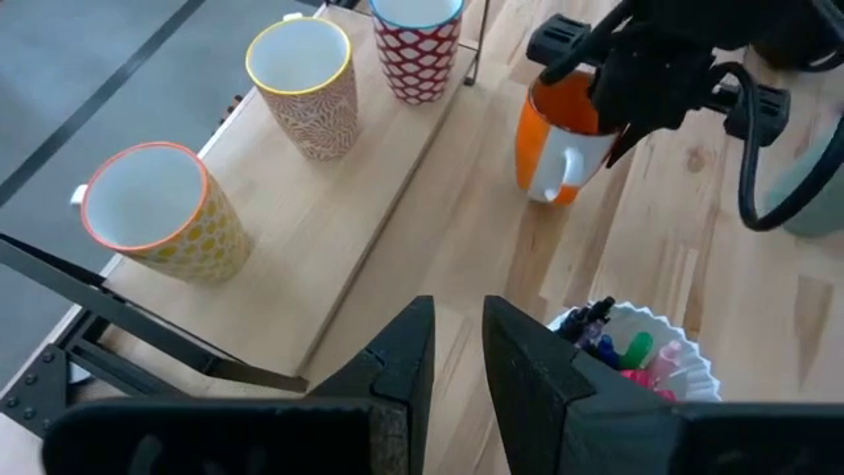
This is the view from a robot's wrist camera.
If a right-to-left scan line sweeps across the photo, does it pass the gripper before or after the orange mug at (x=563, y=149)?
after
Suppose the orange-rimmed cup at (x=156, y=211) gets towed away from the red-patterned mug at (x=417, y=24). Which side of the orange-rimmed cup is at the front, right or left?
left
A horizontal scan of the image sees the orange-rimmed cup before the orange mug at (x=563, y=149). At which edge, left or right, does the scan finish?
right
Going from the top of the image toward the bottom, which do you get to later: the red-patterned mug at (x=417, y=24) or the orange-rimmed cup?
the orange-rimmed cup
